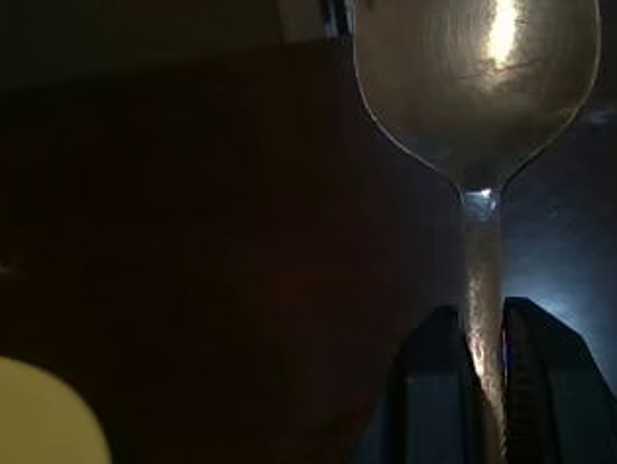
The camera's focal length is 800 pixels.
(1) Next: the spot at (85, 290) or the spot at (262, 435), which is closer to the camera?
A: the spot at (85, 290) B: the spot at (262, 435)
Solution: B: the spot at (262, 435)
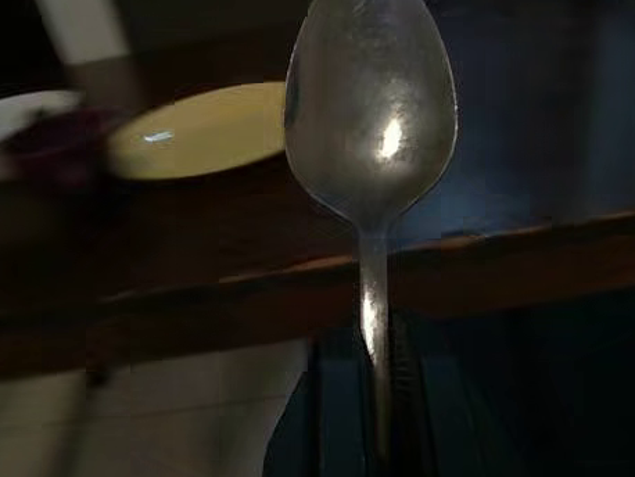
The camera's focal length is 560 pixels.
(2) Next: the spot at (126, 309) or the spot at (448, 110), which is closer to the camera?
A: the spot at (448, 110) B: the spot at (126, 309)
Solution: A: the spot at (448, 110)
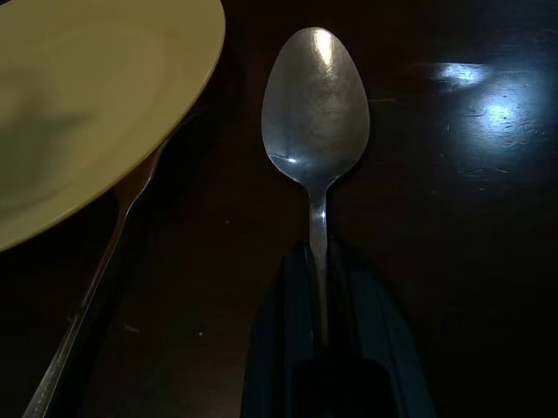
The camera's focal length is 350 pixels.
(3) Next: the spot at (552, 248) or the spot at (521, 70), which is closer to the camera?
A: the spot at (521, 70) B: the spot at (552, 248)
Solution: B: the spot at (552, 248)
